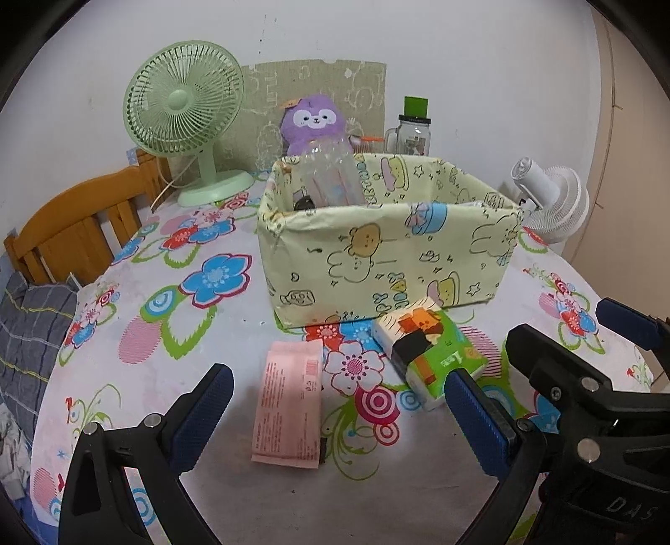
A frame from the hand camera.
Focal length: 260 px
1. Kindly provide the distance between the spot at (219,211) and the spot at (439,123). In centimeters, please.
61.2
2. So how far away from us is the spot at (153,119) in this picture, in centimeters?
26.1
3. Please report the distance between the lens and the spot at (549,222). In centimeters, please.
55.4
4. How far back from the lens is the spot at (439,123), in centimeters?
56.1
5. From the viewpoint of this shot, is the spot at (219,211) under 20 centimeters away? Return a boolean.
false
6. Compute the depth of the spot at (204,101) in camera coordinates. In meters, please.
0.281
